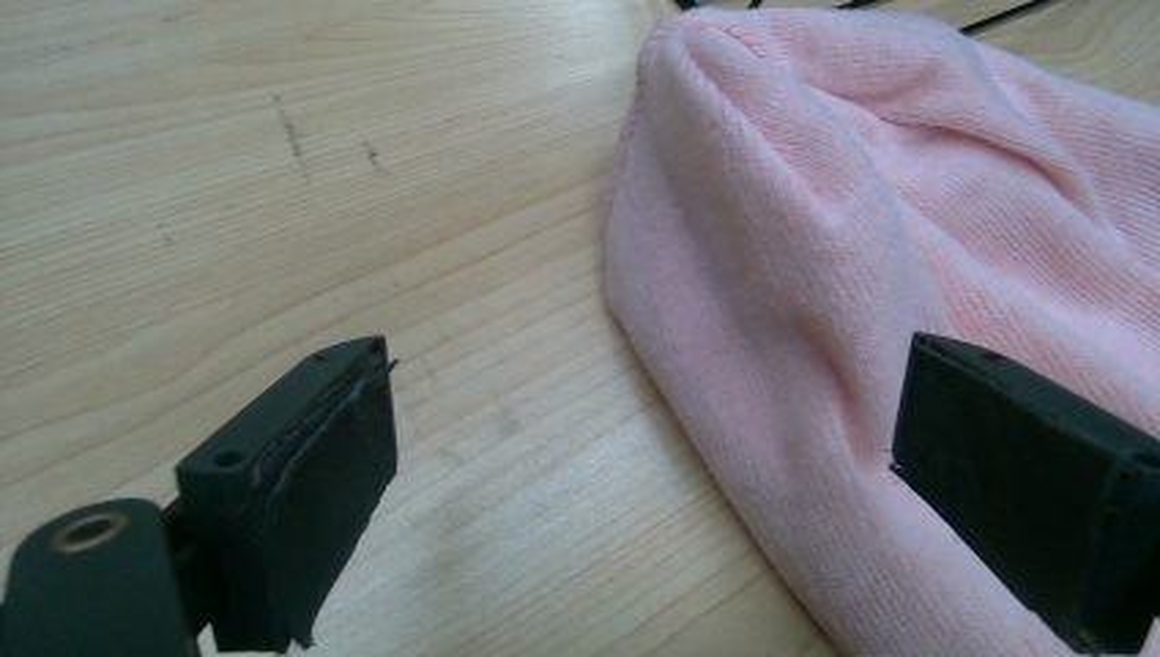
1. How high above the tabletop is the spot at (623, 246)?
1.6 centimeters.
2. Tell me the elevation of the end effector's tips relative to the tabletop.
4.7 centimeters.
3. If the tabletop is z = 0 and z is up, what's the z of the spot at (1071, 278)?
2.2 centimeters.
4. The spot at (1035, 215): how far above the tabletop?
3.1 centimeters.
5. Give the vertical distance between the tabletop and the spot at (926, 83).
4.3 centimeters.
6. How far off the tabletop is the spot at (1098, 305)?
1.9 centimeters.
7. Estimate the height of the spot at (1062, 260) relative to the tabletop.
2.4 centimeters.
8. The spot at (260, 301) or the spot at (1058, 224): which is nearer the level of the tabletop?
The spot at (260, 301).
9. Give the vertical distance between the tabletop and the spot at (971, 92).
4.5 centimeters.
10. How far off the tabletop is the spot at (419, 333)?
0.0 centimeters.
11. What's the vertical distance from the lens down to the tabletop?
15.0 centimeters.
